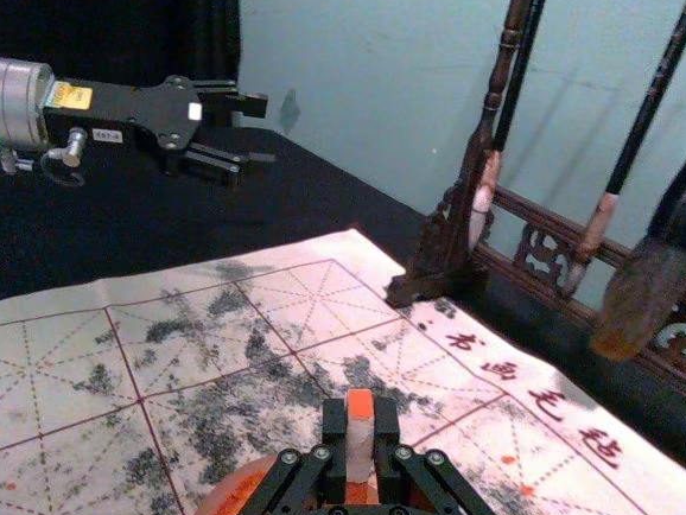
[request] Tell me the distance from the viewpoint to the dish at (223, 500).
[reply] Looks like 19.4 cm.
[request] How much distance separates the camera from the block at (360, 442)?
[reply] Maybe 14.7 cm.
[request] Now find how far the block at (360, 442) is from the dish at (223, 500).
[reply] 8.5 cm
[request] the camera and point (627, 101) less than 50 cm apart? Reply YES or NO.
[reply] YES
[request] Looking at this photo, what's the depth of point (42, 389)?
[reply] About 26.0 cm from the camera.
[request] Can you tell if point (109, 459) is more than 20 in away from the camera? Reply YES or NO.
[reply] NO
